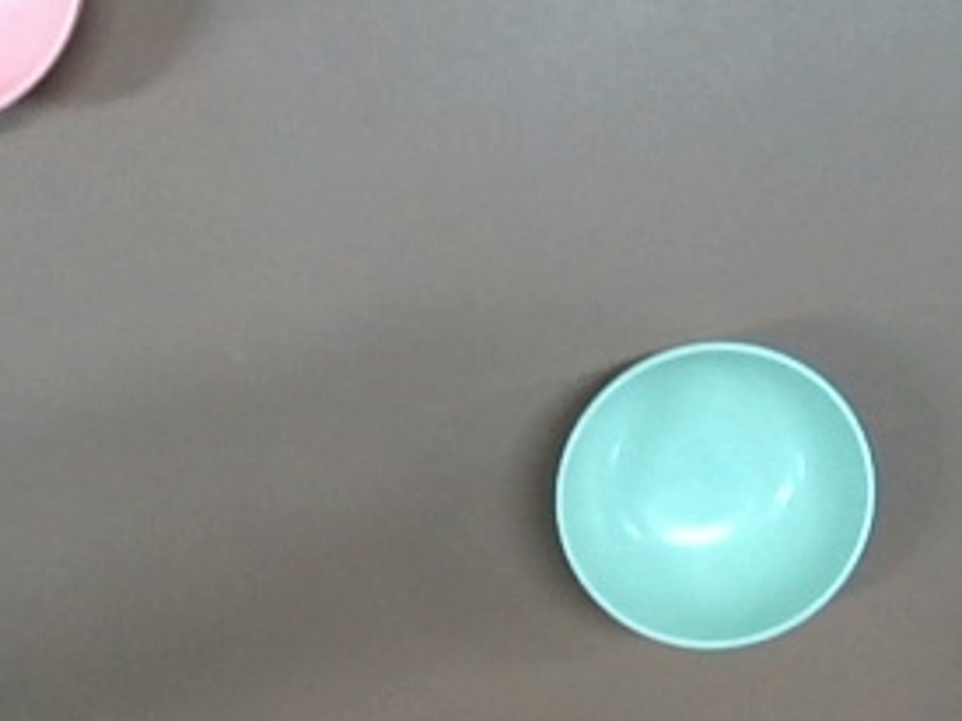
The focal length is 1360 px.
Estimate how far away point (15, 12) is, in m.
0.579
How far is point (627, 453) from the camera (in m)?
0.623
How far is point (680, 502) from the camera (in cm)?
63.2
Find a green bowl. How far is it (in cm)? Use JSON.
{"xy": [718, 477], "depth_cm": 62.9}
